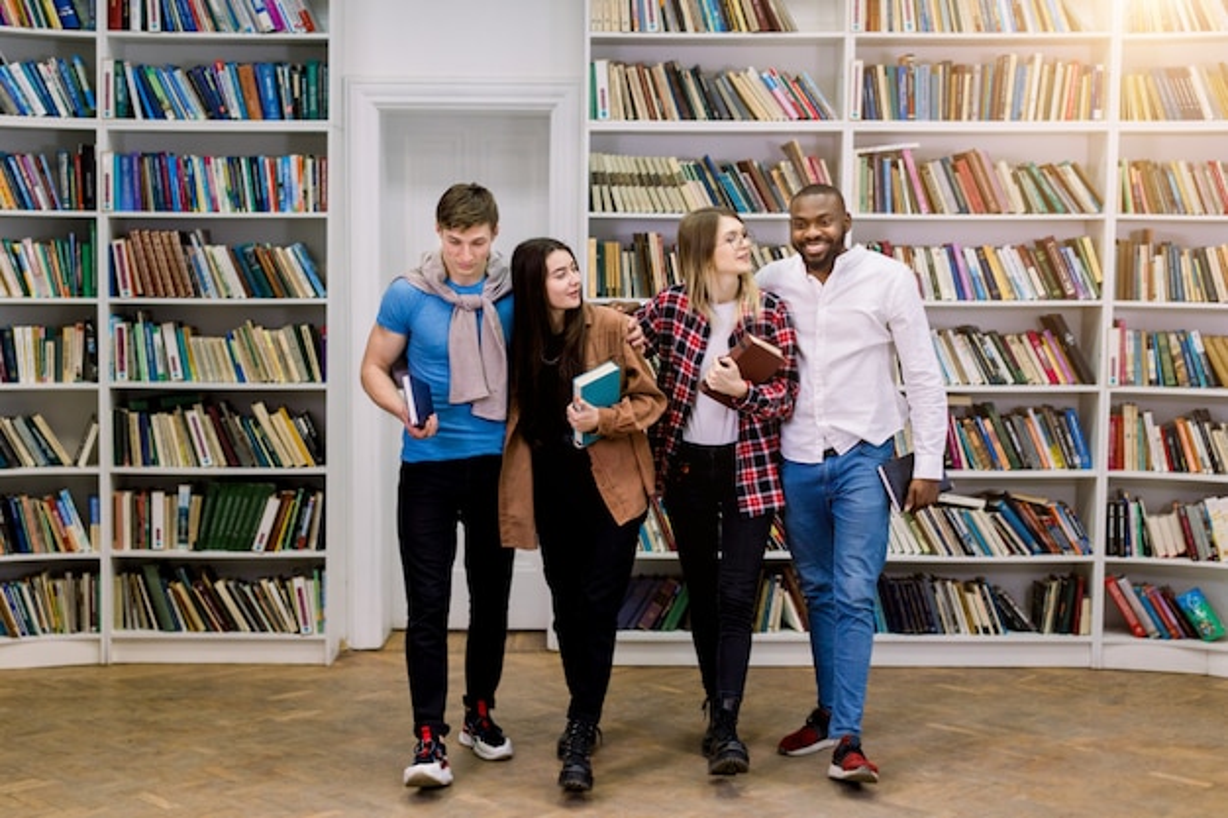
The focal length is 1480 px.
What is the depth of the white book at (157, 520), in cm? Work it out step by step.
Edges: (158, 490), (158, 550)
Actual size ≈ 22.9 cm
Size in the image = 550 - 490 = 60 px
Distance from the camera = focal length · actual size / size in the image = 1480 · 22.9 / 60 = 564.9 cm
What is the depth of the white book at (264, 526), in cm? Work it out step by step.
Edges: (275, 493), (255, 551)
Actual size ≈ 23.6 cm
Size in the image = √((275 - 255)² + (551 - 493)²) = 61 px
Distance from the camera = focal length · actual size / size in the image = 1480 · 23.6 / 61 = 572.6 cm
